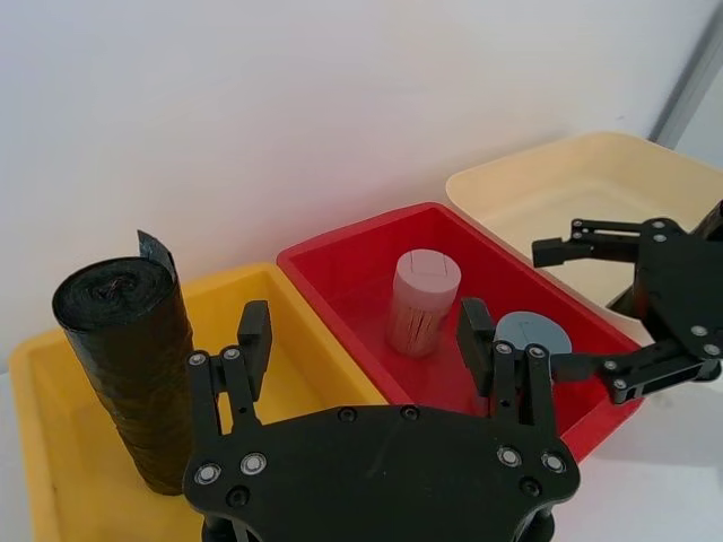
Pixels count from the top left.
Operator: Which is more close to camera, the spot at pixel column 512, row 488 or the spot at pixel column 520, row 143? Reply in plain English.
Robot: The spot at pixel column 512, row 488 is the nearer one.
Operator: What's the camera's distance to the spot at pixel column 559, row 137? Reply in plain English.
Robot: It's roughly 636 millimeters from the lens.
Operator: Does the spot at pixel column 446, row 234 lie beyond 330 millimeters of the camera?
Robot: Yes
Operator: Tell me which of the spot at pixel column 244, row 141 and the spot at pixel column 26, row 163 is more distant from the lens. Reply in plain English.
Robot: the spot at pixel column 244, row 141
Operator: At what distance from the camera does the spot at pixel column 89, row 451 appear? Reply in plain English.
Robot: About 295 millimeters.
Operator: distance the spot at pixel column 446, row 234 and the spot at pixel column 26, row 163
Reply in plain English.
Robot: Somewhere around 335 millimeters.
